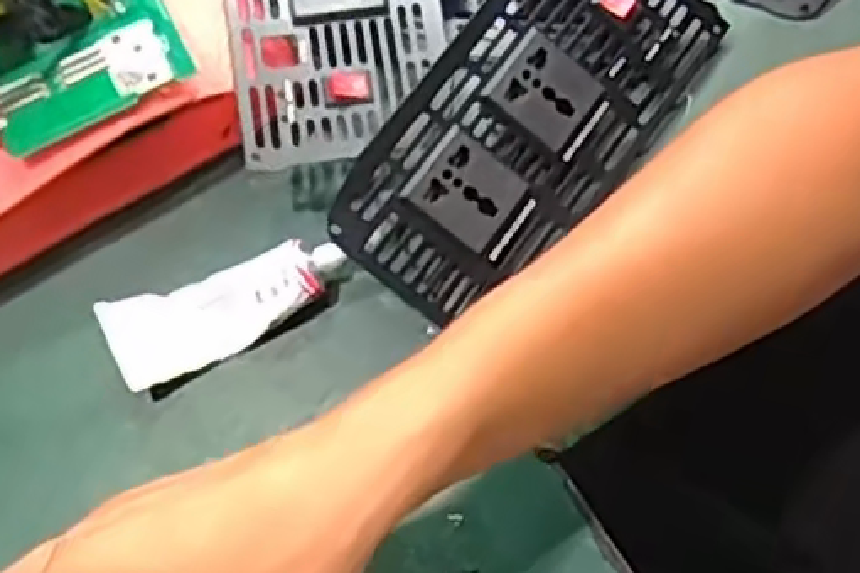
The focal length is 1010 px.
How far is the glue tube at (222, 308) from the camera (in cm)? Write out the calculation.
Endpoints: (108, 351), (348, 274)
Actual size ≈ 10.8 cm
Apparent size = √((348 - 108)² + (351 - 274)²) = 252 px
Distance = focal length × actual size / apparent size = 1010 × 10.8 / 252 = 43.3 cm
